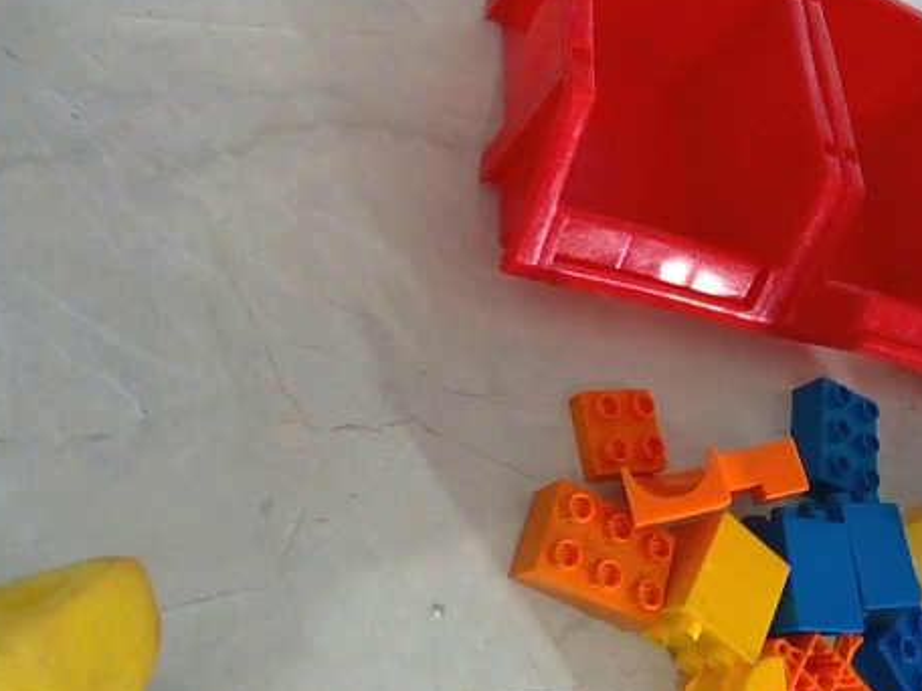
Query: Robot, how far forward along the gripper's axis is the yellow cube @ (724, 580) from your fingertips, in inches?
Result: 5.0 inches
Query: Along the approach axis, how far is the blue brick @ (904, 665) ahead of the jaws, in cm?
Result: 13.8 centimeters
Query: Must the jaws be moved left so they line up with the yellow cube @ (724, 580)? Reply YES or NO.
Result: NO
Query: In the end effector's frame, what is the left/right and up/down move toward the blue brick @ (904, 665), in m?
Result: right 0.136 meters, down 0.182 meters
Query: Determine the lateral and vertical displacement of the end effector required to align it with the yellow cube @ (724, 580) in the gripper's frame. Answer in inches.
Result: right 2.3 inches, down 4.9 inches
